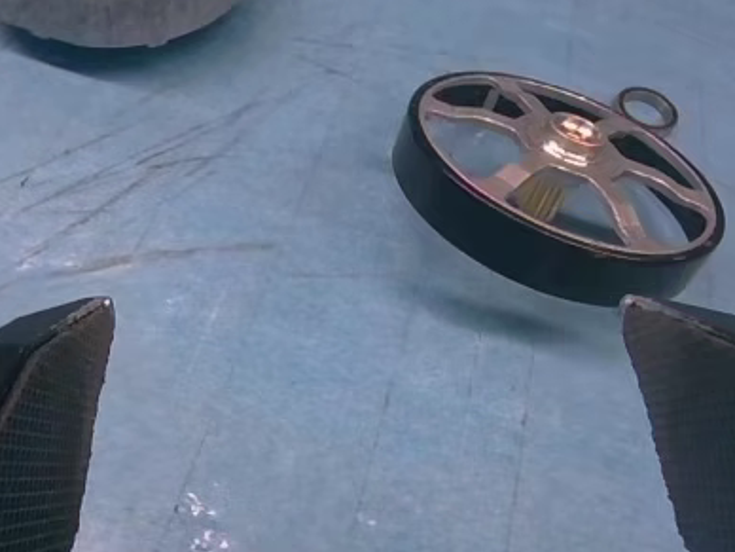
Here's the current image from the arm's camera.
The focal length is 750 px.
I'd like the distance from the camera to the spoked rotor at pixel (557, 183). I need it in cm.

Roughly 21.1 centimeters from the viewpoint.

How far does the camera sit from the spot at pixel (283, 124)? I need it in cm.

Looks like 23.8 centimeters.

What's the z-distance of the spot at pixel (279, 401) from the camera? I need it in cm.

Around 18.3 centimeters.

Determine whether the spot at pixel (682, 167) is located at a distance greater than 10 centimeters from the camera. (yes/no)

yes

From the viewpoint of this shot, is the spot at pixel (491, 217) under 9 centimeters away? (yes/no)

no

